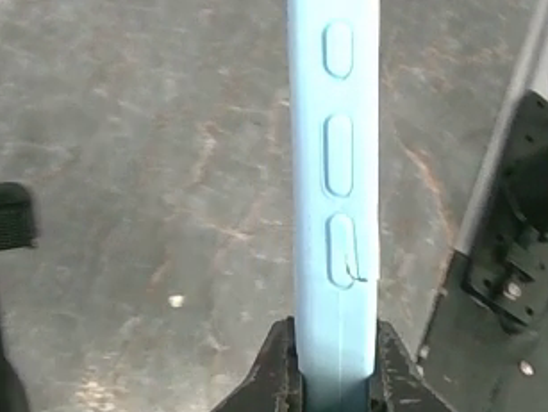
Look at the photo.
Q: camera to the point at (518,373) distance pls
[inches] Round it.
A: 18 inches
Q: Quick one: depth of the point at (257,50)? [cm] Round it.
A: 48 centimetres
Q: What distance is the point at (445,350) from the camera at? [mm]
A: 445 millimetres
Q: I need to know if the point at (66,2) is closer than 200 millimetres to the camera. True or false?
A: False
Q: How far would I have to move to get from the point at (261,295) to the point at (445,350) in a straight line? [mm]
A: 130 millimetres
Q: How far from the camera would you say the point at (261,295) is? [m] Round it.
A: 0.41 metres
